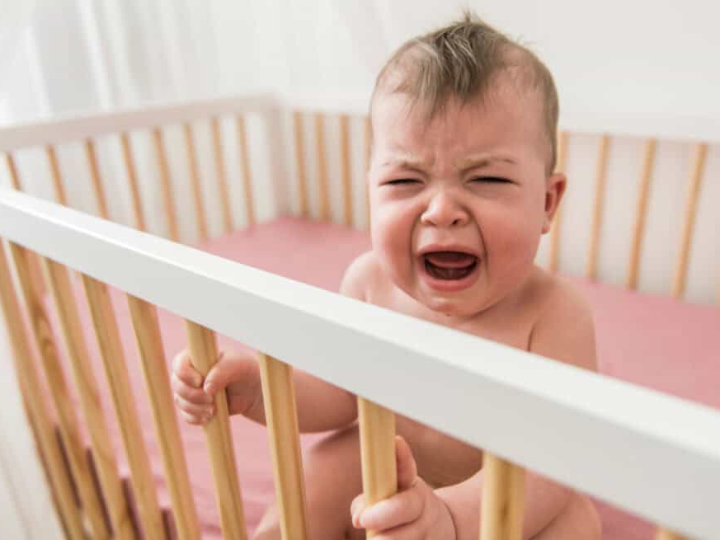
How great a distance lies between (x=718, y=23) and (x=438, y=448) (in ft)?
2.65

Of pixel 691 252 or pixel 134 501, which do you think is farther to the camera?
pixel 691 252

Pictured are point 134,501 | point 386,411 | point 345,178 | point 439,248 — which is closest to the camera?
point 386,411

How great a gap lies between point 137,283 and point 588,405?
0.36 m

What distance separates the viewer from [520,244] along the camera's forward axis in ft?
1.67

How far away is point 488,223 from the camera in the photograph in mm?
493

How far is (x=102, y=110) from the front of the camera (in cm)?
144

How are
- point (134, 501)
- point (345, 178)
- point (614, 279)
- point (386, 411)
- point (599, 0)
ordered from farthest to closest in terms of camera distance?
point (345, 178)
point (614, 279)
point (599, 0)
point (134, 501)
point (386, 411)

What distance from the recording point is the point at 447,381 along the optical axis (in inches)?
12.8

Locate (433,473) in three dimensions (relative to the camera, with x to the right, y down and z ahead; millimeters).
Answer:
(71, 197, 644)

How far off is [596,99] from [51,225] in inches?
36.2

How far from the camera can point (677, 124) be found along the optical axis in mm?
1059

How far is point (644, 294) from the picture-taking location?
1180 millimetres

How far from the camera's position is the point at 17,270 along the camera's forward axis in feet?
2.47

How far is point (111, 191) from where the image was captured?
148 cm

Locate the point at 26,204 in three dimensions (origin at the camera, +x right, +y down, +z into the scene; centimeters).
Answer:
(-33, -7, 66)

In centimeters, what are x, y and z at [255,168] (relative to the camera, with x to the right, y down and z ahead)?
(-27, -26, 170)

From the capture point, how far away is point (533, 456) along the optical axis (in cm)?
30

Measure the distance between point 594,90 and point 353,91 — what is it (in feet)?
1.81

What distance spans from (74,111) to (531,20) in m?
0.97

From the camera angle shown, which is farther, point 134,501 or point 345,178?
point 345,178

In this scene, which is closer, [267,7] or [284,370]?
[284,370]

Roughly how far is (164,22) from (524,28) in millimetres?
824
